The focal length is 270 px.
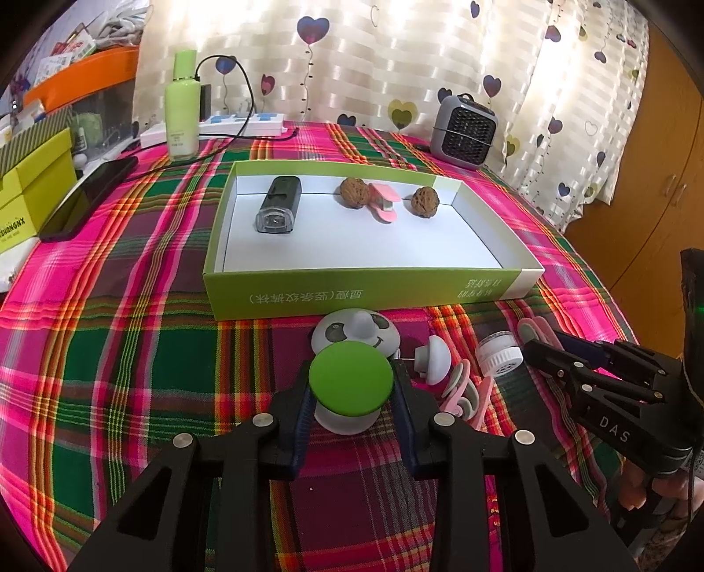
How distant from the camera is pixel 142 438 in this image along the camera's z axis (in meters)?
0.09

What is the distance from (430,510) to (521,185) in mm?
878

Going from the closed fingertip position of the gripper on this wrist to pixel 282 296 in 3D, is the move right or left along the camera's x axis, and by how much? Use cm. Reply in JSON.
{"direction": "left", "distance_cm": 3.4}

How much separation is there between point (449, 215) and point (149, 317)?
0.28 meters

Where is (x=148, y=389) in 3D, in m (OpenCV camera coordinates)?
(-0.102, 0.045, 0.102)

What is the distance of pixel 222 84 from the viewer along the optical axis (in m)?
0.38

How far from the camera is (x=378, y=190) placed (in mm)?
224

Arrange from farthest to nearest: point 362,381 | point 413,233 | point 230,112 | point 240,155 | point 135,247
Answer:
point 230,112
point 240,155
point 413,233
point 135,247
point 362,381

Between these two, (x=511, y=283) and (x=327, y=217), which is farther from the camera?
(x=327, y=217)

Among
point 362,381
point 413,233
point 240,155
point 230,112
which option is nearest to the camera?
point 362,381

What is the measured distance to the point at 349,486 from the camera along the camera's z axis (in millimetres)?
97

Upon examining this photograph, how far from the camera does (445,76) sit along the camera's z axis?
434mm

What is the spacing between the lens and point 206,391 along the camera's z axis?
112mm

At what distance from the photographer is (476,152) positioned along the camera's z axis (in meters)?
0.41

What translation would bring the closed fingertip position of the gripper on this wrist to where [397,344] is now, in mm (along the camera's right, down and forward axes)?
(23, -12, 2)

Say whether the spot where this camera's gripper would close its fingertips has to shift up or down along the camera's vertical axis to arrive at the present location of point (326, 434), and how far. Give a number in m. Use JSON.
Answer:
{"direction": "down", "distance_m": 0.026}

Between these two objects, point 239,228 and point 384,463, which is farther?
point 239,228

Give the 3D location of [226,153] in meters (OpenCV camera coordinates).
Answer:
(-0.165, -0.192, 0.293)

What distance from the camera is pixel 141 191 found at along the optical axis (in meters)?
0.21

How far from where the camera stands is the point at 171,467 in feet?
0.16

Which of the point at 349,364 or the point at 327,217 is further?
the point at 327,217

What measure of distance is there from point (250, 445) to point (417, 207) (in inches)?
9.44

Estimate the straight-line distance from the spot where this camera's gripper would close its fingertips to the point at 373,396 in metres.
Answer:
0.04

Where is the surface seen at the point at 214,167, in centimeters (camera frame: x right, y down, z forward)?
(-16.0, -15.3, 25.9)

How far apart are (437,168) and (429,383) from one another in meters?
0.38

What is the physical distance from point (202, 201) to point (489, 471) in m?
0.27

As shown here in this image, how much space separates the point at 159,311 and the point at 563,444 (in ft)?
0.89
